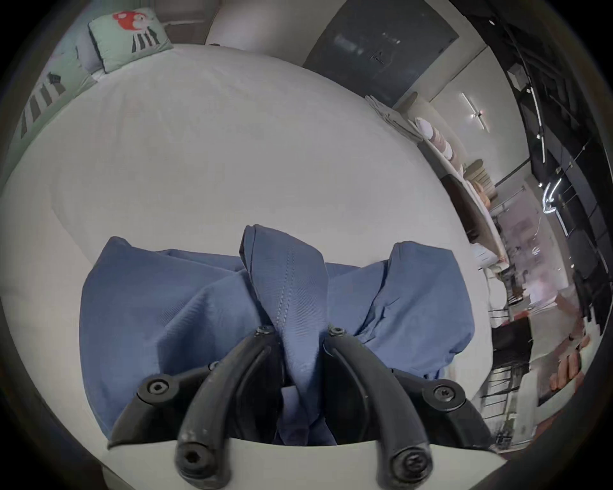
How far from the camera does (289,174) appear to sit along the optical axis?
8.14 inches

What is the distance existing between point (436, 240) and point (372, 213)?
8.32 inches

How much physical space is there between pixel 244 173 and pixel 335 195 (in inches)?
4.58

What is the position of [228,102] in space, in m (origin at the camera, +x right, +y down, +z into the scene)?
(-0.136, -0.247, 0.231)

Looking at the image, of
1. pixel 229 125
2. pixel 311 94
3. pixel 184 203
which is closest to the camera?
pixel 184 203

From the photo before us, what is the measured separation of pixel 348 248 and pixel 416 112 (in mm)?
2954

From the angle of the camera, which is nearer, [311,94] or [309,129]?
[309,129]

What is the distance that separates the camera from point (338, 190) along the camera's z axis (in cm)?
23.5

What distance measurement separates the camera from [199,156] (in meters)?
0.16

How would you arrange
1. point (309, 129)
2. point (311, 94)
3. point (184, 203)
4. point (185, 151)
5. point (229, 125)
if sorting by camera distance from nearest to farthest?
point (184, 203) → point (185, 151) → point (229, 125) → point (309, 129) → point (311, 94)

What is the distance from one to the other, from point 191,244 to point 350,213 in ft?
0.60

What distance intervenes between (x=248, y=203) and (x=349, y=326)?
0.464ft

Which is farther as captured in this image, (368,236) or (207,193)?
(368,236)

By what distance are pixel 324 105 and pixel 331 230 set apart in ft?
1.39

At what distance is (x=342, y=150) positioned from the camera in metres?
0.30

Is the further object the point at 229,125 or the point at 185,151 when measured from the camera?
the point at 229,125

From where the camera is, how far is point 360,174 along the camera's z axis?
0.949 ft

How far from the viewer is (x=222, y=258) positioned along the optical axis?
0.13m

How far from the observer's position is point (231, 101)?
0.23 meters

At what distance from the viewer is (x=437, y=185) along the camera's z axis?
59.8cm

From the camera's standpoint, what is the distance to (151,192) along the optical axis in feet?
0.40

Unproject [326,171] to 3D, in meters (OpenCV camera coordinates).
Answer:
(0.027, -0.104, 0.244)

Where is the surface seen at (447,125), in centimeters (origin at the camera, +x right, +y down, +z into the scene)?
(228.5, -194.1, 193.5)
